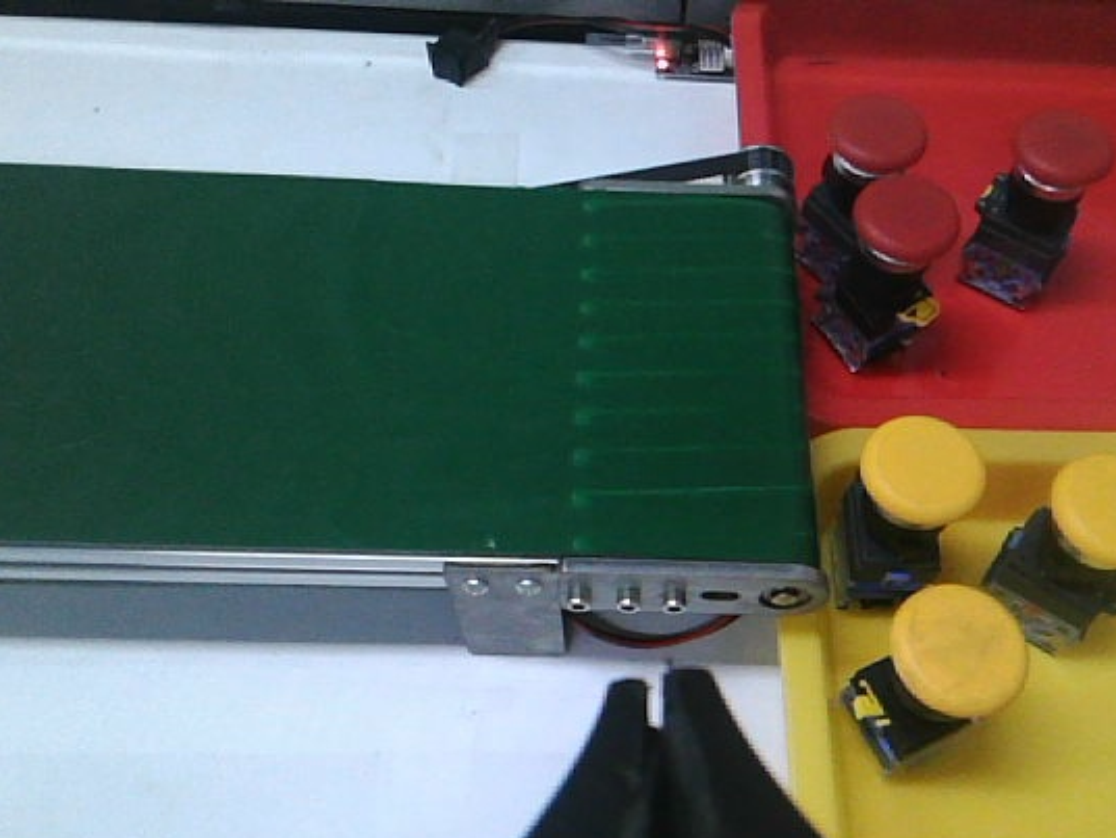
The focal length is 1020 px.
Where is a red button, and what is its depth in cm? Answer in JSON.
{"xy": [878, 134], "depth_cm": 38.3}
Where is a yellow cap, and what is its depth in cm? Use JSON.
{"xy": [923, 473], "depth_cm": 30.9}
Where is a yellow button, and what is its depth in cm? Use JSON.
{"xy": [957, 643], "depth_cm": 28.3}
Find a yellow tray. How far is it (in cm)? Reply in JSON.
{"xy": [1112, 836], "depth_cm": 33.1}
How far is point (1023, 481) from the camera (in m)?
0.375
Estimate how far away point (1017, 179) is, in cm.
39.7
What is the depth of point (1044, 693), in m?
0.355
